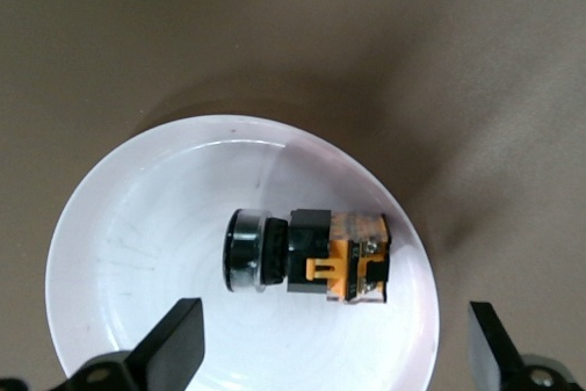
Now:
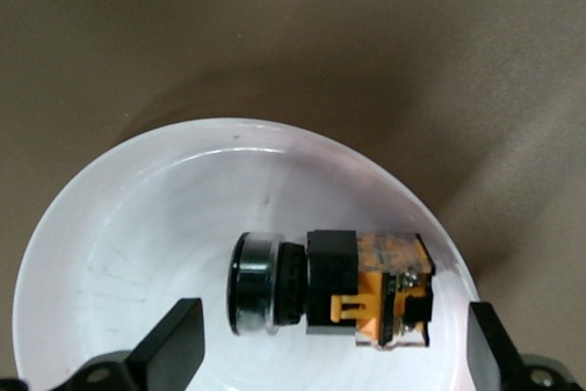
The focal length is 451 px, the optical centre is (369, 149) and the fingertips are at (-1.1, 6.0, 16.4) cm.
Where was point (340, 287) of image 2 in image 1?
[314, 252]
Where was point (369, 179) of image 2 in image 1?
[344, 168]
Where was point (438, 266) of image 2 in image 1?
[395, 238]
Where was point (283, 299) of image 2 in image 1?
[268, 262]
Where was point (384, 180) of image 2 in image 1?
[356, 170]
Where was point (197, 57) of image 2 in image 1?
[202, 63]
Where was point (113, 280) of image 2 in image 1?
[128, 251]
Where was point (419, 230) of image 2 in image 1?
[384, 211]
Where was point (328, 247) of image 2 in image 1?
[307, 222]
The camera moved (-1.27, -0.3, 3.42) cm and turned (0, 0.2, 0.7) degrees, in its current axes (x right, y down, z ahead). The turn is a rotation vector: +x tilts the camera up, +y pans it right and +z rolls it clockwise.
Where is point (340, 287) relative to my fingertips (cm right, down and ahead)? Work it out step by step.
Same point in image 1: (314, 252)
Lens distortion: small
Corrected for the turn = (314, 252) rotated by (0, -0.2, -0.7) degrees = (314, 253)
Disparity in y = 253 − 287 = -34 px
Pixels from centre = 253 − 149 = 104 px
Depth = (focal length × move down − pixels from centre × move ahead) / disparity = (451 × (-0.3) − 104 × 3.42) / (-34) = (-135.3 − 355.68) / (-34) = -490.98 / (-34) = 14.4 cm
Right of the camera = (x − centre x) × depth / focal length = (340 − 369) × 14.4 / 451 = -0.9 cm
Down from the camera = (y − centre y) × depth / focal length = (287 − 149) × 14.4 / 451 = 4.4 cm
From the fingertips = (right, down, depth) − fingertips = (-0.9, 4.4, 14.4) − (-1.1, 6.0, 16.4) = (0.2, -1.6, -2.0) cm
Would closing now pinch that exact spot? maybe
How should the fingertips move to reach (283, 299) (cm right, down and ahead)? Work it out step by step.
Same point in image 1: (268, 262)
Lens distortion: small
Corrected for the turn = (268, 262) rotated by (0, -0.2, -0.7) degrees = (268, 263)
Disparity in y = 263 − 299 = -36 px
Pixels from centre = 263 − 149 = 114 px
Depth = (focal length × move down − pixels from centre × move ahead) / disparity = (451 × (-0.3) − 114 × 3.42) / (-36) = (-135.3 − 389.88) / (-36) = -525.18 / (-36) = 14.6 cm
Right of the camera = (x − centre x) × depth / focal length = (283 − 369) × 14.6 / 451 = -2.8 cm
Down from the camera = (y − centre y) × depth / focal length = (299 − 149) × 14.6 / 451 = 4.9 cm
From the fingertips = (right, down, depth) − fingertips = (-2.8, 4.9, 14.6) − (-1.1, 6.0, 16.4) = (-1.7, -1.1, -1.8) cm
Would closing now pinch that exact spot? maybe
